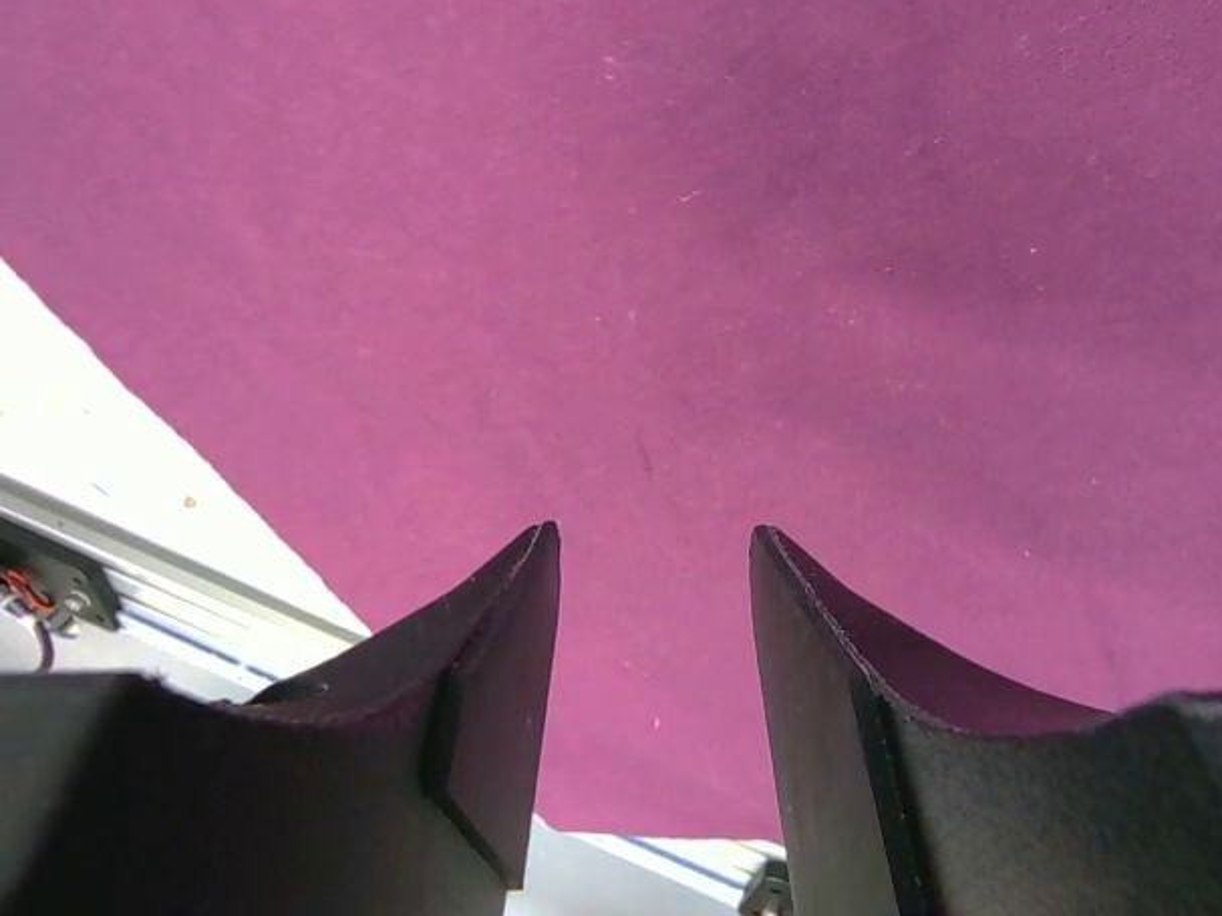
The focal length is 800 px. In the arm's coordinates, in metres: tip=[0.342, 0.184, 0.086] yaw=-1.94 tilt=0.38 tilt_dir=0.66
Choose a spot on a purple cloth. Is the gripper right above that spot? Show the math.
Purple cloth: at (878, 252)
Spot straight below the gripper: (750, 341)
Error right in the image ≈ 0.027 m
Error up in the image ≈ 0.030 m
Image right, in the arm's axes = (cos(yaw), sin(yaw)) = (cos(-1.94), sin(-1.94)) = (-0.361, -0.933)
Image up, in the arm's axes = (-sin(yaw), cos(yaw)) = (0.933, -0.361)
Move = error right × image right + error up × image up = 0.027 × (-0.361, -0.933) + 0.030 × (0.933, -0.361) = (0.018, -0.036) m
Goal = tip + move = (0.342, 0.184) + (0.018, -0.036) = (0.360, 0.148) m
Distance to move = √(0.018² + (-0.036)²) = 0.040 m
Lined up (within 0.02 m)? 0.040 ≥ 0.02, so no
